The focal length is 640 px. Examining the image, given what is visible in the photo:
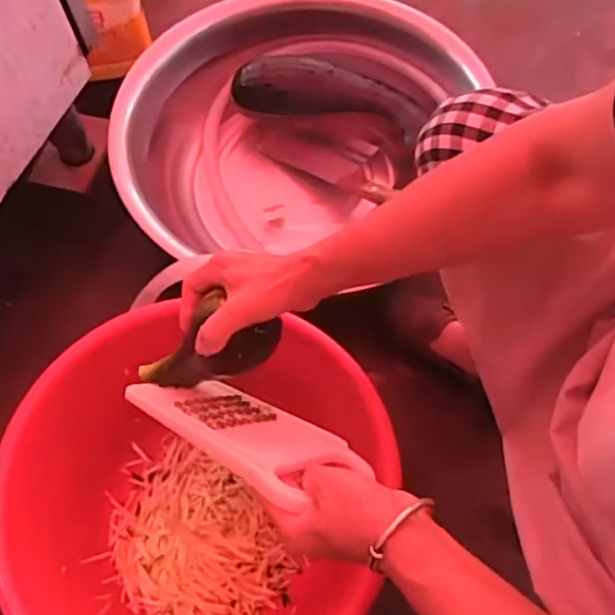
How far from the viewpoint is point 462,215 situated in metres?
0.466

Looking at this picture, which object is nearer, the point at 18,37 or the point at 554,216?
the point at 554,216

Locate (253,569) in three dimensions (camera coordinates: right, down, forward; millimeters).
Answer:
(-68, 329, 800)

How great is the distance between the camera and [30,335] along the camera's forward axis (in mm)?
1024

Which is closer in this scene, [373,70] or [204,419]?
[204,419]

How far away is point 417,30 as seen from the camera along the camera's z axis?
1.025 meters

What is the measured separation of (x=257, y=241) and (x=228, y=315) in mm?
485

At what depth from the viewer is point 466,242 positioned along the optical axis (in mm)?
474

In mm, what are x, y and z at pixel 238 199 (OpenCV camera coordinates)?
(-112, -174, 1023)

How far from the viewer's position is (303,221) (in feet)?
3.299

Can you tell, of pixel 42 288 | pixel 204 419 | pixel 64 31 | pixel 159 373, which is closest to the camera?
pixel 204 419

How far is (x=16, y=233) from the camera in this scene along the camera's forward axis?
3.266 feet

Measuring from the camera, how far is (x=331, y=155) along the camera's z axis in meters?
1.015

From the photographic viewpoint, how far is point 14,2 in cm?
78.7

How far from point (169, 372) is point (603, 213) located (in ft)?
1.372

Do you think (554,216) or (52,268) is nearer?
(554,216)

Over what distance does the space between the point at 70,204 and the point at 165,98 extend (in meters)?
0.234

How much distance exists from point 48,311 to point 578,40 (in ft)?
3.523

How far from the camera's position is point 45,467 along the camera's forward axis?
0.717 m

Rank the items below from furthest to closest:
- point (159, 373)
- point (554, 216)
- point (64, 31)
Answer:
point (64, 31), point (159, 373), point (554, 216)

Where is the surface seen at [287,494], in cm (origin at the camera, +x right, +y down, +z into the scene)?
(-1.4, 13.4, 45.7)

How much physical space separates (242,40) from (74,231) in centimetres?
42.3

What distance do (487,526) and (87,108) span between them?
96.5 cm
